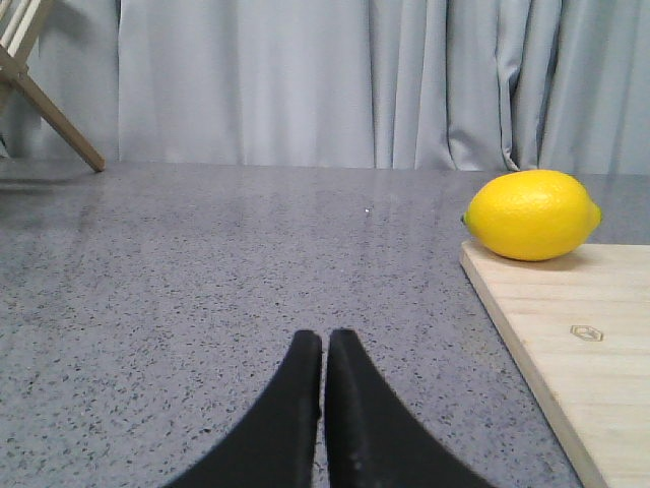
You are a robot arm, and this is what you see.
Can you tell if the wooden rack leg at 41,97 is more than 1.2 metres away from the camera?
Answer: No
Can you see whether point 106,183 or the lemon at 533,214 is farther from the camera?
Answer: Point 106,183
